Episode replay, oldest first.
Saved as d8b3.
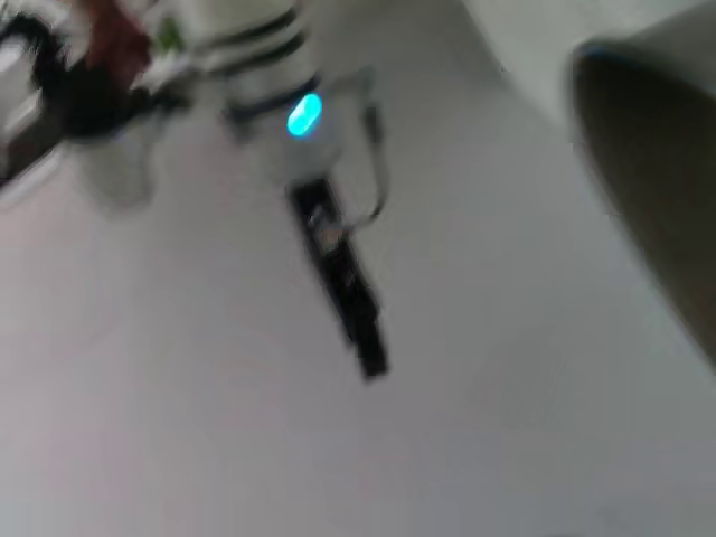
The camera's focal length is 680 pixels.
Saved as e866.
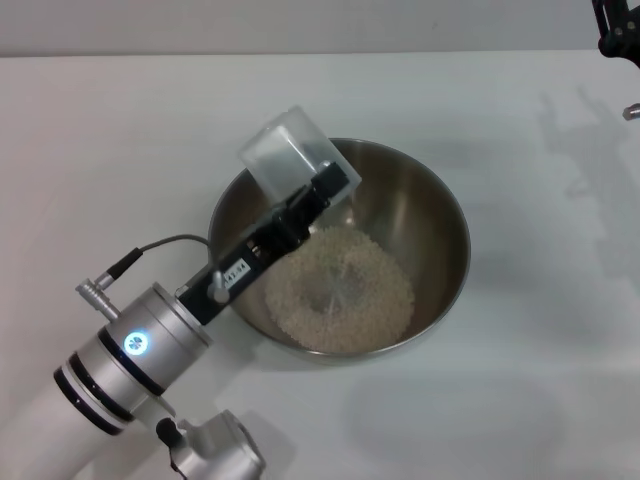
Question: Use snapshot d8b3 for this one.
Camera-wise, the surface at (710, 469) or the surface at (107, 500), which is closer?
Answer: surface at (710, 469)

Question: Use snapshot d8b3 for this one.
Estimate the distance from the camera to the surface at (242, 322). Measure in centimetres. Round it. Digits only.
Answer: 66

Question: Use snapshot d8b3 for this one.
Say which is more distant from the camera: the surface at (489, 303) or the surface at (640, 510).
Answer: surface at (489, 303)

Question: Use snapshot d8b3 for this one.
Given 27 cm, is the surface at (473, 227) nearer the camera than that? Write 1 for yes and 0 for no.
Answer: 0

